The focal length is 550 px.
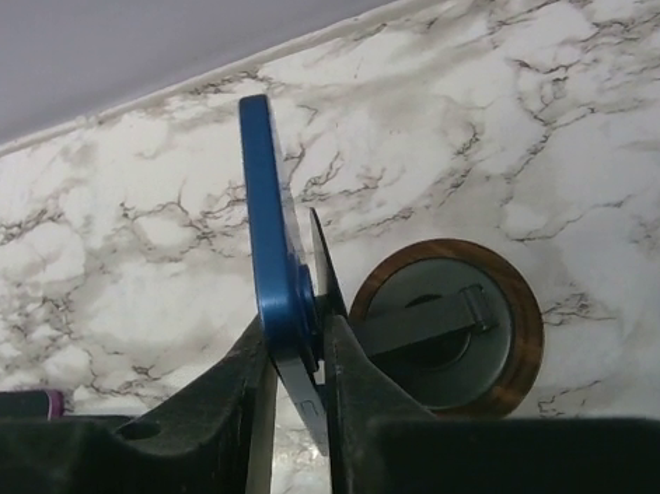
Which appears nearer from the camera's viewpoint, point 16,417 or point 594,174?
point 594,174

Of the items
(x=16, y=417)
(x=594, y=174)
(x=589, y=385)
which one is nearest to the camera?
(x=589, y=385)

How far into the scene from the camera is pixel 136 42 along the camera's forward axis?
37.5 centimetres

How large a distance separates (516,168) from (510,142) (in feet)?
0.05

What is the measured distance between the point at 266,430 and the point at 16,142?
47.0 centimetres

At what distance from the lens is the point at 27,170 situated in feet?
1.50

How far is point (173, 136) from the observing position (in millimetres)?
389

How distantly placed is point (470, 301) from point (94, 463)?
8.45 inches

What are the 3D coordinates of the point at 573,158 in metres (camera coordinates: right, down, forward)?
(0.116, -0.042, 0.262)

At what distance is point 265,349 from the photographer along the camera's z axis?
116 millimetres

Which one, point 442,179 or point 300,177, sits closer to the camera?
point 442,179

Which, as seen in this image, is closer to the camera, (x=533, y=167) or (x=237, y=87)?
(x=533, y=167)

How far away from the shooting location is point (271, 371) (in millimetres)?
119

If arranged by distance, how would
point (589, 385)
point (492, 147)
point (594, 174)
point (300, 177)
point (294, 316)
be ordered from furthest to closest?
point (300, 177), point (492, 147), point (594, 174), point (589, 385), point (294, 316)

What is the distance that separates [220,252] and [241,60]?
0.14 meters

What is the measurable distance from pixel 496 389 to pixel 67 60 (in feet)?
1.18

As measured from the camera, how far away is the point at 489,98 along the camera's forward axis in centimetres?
29.1

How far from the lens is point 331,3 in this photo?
0.35m

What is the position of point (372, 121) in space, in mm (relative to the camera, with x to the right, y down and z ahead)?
(24, -73, 320)

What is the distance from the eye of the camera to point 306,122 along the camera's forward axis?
1.117 ft

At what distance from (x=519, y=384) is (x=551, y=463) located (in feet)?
0.71

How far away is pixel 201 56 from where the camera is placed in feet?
1.27

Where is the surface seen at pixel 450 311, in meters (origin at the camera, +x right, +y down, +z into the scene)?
(0.051, 0.028, 0.236)
